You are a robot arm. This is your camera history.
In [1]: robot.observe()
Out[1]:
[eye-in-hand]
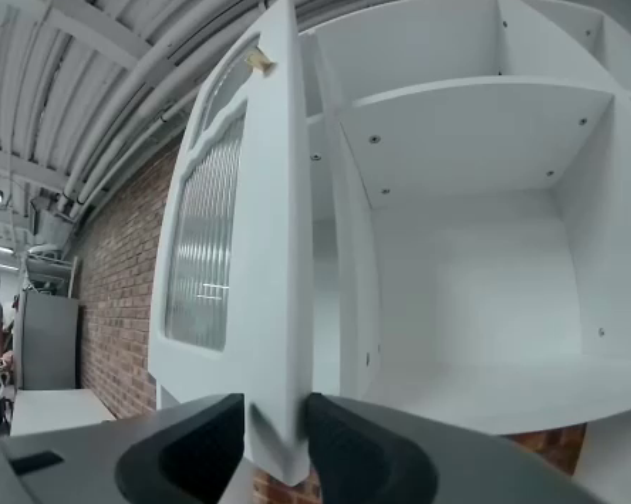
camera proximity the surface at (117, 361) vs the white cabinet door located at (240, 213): the white cabinet door located at (240, 213)
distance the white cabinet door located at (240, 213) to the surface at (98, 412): 160.8 cm
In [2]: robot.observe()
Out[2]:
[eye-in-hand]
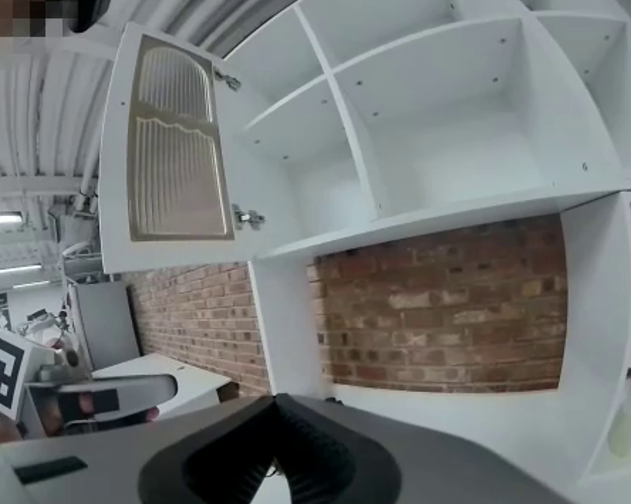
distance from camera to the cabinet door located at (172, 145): 35.8 cm
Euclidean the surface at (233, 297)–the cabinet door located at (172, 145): 74.2 cm
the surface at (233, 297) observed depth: 94.7 cm
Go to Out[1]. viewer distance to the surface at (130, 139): 108.9 cm
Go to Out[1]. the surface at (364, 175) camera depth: 36.3 cm
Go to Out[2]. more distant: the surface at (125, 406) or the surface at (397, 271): the surface at (397, 271)
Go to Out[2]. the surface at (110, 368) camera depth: 106.0 cm
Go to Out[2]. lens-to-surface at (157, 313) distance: 138.4 cm
